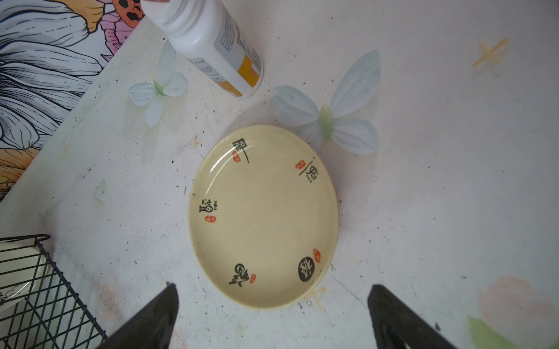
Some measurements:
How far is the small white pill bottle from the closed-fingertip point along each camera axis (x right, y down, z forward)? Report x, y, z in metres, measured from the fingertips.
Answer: (-0.050, -0.154, 0.046)
